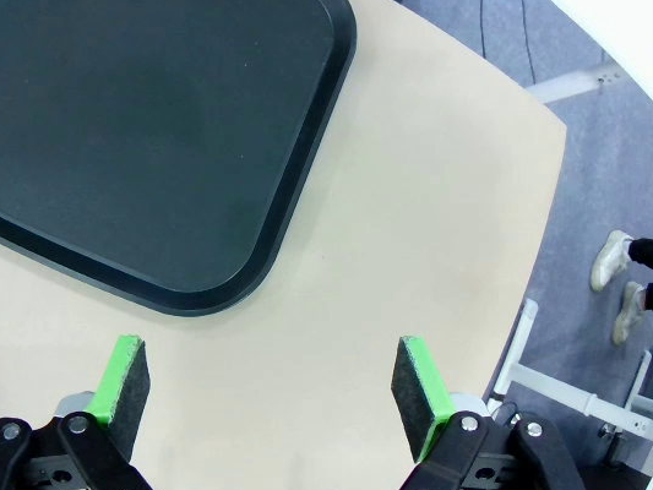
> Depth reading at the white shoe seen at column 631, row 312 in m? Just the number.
1.447
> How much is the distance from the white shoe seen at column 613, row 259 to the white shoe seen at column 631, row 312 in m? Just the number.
0.312
